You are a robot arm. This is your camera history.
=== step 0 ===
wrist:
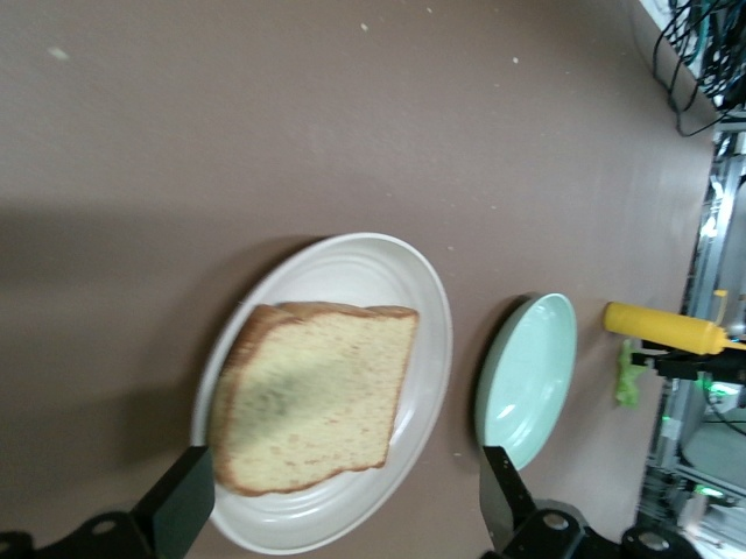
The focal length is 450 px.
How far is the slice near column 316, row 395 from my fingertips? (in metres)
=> 0.106 m in a straight line.
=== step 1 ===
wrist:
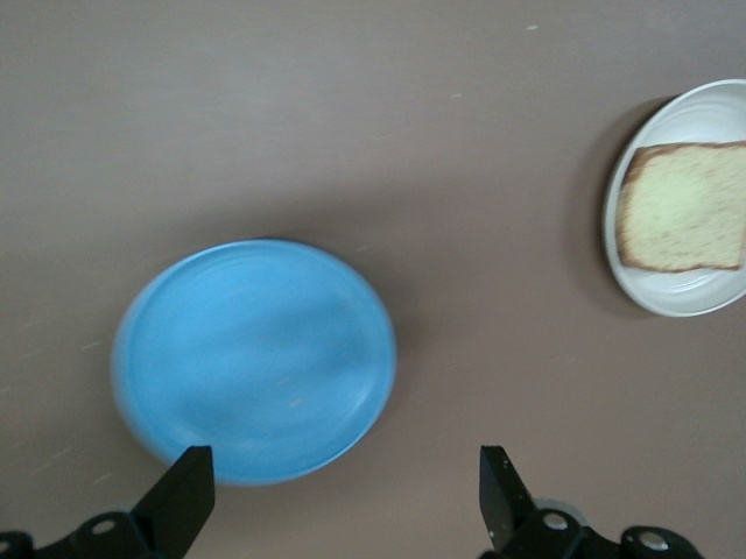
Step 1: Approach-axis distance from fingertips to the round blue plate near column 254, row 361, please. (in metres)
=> I'd say 0.190 m.
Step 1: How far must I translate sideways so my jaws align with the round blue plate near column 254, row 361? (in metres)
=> Probably 0.086 m left.
